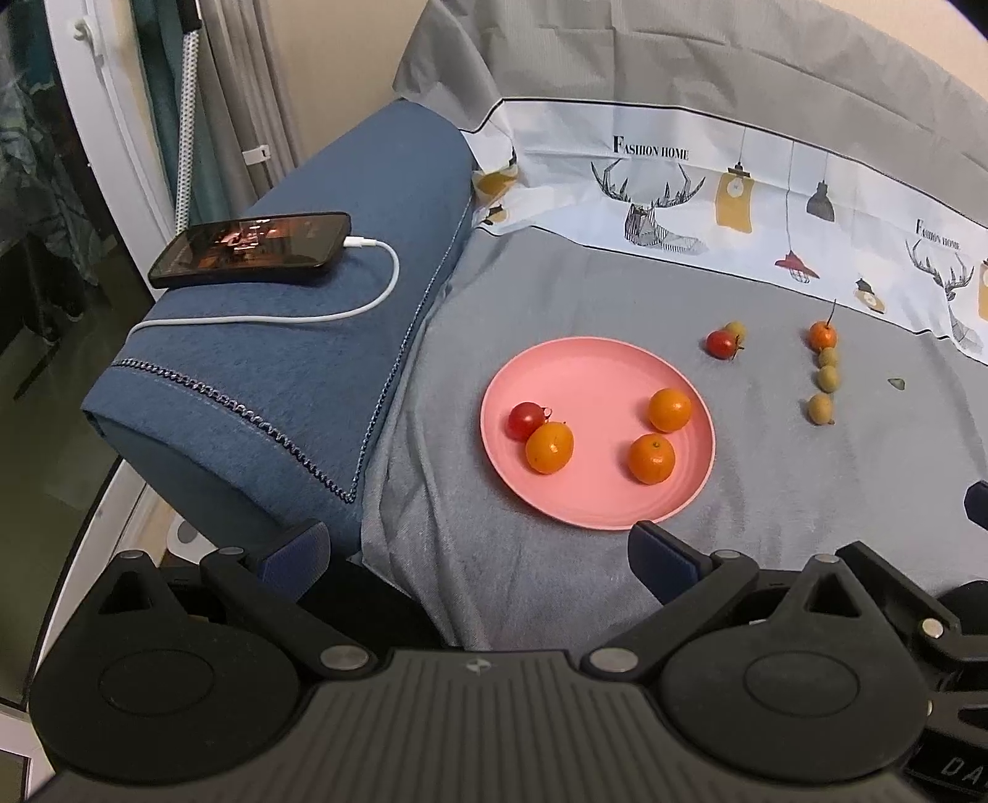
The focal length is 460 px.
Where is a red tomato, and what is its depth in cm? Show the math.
Pixel: (526, 416)
Endpoints: (508, 435), (539, 405)
Size in pixels = √((539 − 508)² + (435 − 405)²) = 43 px
True size ≈ 3.5 cm
Depth = focal length × true size / size in pixels = 460 × 3.5 / 43 = 37.4 cm
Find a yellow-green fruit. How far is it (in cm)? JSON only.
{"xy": [828, 380], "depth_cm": 39.6}
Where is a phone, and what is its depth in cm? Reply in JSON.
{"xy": [289, 249], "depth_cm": 29.1}
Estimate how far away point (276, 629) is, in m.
0.065
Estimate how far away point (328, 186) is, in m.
0.389
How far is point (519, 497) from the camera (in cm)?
34.3
